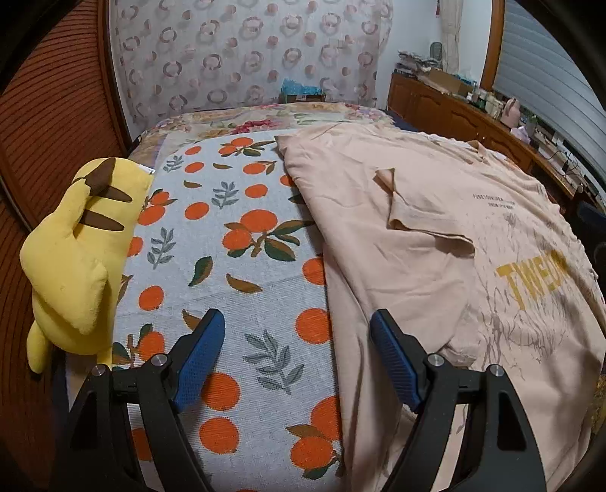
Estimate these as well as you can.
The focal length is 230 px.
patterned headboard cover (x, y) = 246,57
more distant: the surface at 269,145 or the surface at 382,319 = surface at 269,145
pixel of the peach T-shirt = 436,235
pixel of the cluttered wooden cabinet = 455,106
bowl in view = no
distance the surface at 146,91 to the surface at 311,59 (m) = 1.344
